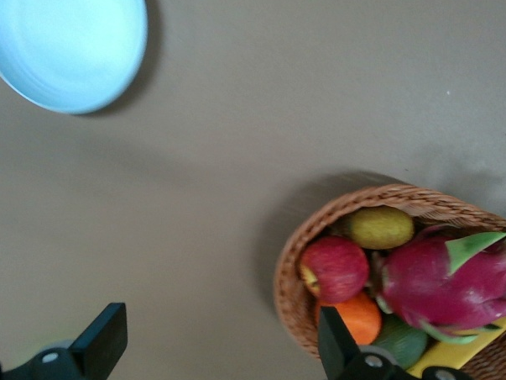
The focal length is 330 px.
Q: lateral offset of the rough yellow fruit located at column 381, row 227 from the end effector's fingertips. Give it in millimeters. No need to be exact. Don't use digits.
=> one hundred fifty-five millimetres to the right
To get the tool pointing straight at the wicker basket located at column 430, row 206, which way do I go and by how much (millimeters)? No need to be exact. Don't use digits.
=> two hundred five millimetres to the right and forty-one millimetres up
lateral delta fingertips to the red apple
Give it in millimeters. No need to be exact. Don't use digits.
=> one hundred three millimetres to the right
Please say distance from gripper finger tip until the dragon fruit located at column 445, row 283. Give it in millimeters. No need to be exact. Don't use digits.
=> two hundred forty-six millimetres
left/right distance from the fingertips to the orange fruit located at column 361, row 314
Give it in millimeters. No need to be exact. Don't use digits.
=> one hundred forty-three millimetres to the right
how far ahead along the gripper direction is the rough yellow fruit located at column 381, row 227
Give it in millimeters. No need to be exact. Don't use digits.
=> one hundred seventy-nine millimetres
